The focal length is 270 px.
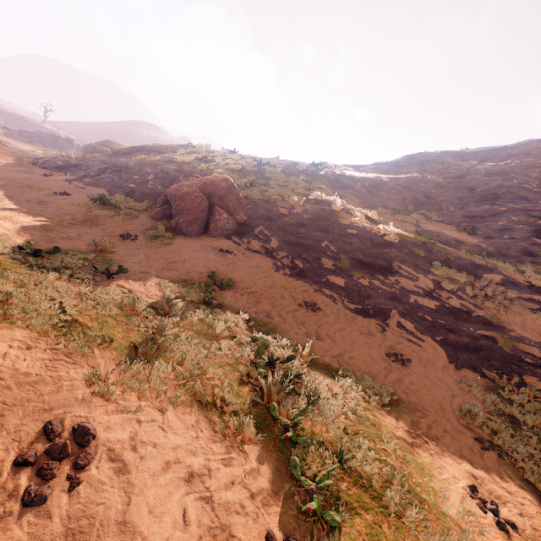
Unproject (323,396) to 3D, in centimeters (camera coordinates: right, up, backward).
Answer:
(91, -215, -464)

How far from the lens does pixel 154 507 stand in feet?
7.37

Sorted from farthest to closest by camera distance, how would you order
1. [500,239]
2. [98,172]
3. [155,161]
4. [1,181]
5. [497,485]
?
[155,161]
[98,172]
[500,239]
[1,181]
[497,485]

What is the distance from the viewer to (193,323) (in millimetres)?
5613

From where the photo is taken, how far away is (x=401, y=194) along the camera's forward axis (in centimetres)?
2300

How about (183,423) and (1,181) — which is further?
(1,181)

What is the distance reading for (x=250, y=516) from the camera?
2463mm

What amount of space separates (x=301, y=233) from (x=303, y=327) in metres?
6.06

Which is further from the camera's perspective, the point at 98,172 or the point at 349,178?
the point at 349,178

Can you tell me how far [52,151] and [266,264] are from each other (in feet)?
191

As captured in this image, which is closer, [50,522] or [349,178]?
[50,522]

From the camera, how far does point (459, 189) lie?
73.2 feet

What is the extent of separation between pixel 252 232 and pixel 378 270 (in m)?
5.55

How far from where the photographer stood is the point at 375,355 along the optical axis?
271 inches

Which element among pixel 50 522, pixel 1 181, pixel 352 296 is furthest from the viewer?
pixel 1 181

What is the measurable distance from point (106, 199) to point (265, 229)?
7.62 meters

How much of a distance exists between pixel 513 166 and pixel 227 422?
109 feet

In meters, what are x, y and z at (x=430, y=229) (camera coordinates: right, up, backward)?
(9.24, 2.37, -15.61)

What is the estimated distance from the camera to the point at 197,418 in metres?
3.33

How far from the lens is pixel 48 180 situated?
14977 millimetres

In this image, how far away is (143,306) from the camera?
17.3 feet

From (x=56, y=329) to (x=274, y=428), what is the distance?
332 cm

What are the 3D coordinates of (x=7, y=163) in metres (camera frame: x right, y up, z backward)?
(-17.10, 6.94, -17.56)
